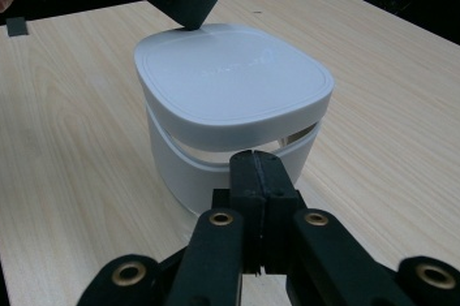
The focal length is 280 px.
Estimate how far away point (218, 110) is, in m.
0.106
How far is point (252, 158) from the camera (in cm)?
9.3
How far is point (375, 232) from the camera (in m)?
0.209
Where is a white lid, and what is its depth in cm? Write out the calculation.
Location: (239, 90)
Endpoints: (146, 98), (327, 70)
Size in pixels = sqrt((327 - 146)**2 + (98 - 70)**2) = 183 px
True size ~ 8.1 cm
Depth = focal length * true size / size in pixels = 280 * 8.1 / 183 = 12.4 cm
